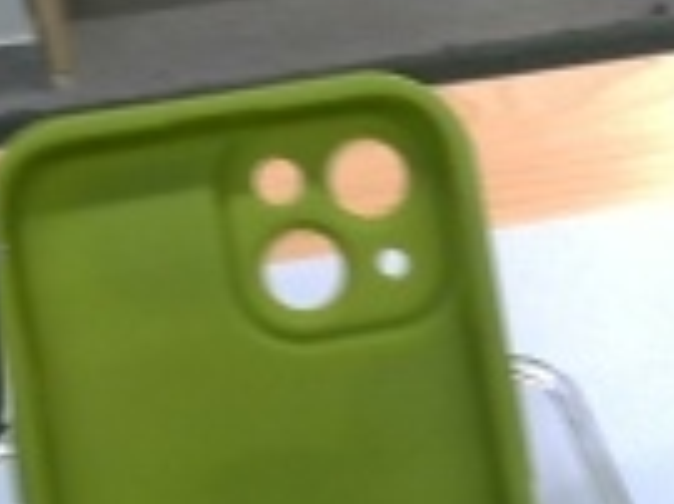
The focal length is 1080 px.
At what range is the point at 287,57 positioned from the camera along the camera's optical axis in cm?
149.0

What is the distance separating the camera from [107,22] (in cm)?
155.9

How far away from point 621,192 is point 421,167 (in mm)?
193

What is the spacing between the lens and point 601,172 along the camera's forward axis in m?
0.356

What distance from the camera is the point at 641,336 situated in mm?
278

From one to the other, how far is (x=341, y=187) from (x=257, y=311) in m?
0.185

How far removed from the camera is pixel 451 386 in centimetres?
17.1

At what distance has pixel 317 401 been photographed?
0.554 feet

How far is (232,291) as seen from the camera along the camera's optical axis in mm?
168

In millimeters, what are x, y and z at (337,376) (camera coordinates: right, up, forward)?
(0, -19, 169)

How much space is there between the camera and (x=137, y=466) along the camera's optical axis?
16.5cm

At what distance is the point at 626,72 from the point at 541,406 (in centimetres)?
17.6

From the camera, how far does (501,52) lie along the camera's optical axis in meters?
1.497

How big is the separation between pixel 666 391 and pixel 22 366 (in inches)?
6.49

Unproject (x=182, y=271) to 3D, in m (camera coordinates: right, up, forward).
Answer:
(-0.024, -0.003, 0.167)

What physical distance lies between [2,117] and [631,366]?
1239mm

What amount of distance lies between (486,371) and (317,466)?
0.098 ft

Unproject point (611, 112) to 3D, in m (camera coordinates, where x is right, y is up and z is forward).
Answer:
(0.094, 0.049, 0.378)
